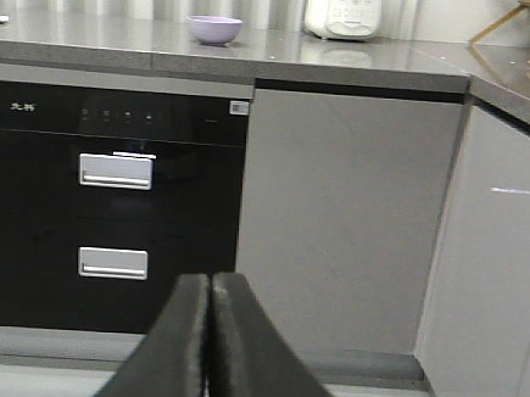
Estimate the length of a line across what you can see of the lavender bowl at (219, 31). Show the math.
Physical size ≈ 11.5 cm
Edge pixels: (190, 31), (239, 31)
Apparent size = 239 − 190 = 49 px
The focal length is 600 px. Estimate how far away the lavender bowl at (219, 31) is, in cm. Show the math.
Depth = focal length × physical size / apparent size = 600 × 11.5 / 49 = 140.8 cm
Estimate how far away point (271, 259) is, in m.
1.466
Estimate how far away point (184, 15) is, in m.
1.882
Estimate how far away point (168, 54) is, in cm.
128.4
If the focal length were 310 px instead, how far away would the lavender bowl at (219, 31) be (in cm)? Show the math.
Depth = focal length × physical size / apparent size = 310 × 11.5 / 49 = 72.8 cm
